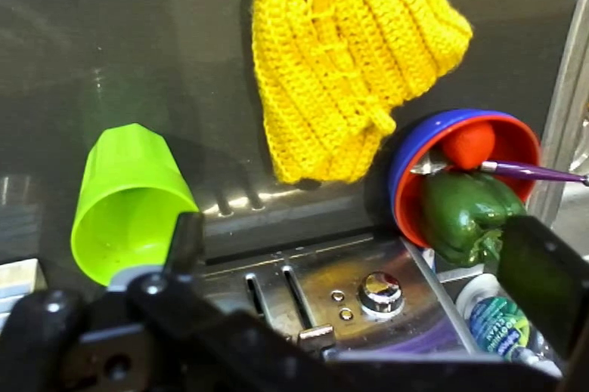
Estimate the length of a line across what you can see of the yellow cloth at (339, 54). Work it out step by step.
Real size ≈ 16.9 cm
Edges: (256, 74), (469, 25)
Apparent size = sqrt((469 - 256)^2 + (74 - 25)^2) = 219 px
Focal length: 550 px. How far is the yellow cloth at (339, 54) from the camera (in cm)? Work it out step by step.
Depth = focal length * real size / apparent size = 550 * 16.9 / 219 = 42.4 cm
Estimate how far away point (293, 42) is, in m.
0.390
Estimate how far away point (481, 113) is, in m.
0.464
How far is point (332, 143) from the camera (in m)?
0.442
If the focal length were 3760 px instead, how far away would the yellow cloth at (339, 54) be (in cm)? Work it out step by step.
Depth = focal length * real size / apparent size = 3760 * 16.9 / 219 = 290.2 cm
